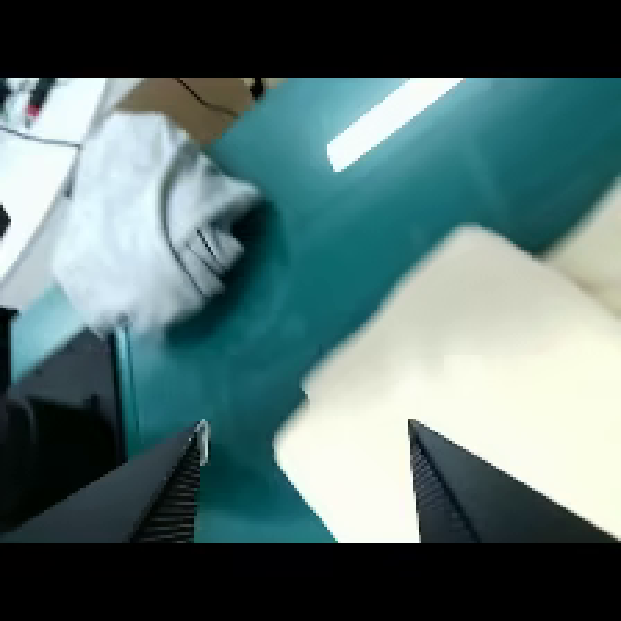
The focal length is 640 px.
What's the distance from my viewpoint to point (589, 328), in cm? Looks like 28.5cm.
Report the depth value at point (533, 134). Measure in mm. Close to 362mm.
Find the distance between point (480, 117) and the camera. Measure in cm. It's about 38.9cm away.
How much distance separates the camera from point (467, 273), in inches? Somewhere near 13.1in.
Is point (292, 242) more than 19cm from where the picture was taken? Yes.
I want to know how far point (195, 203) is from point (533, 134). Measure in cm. 22.6cm or so.
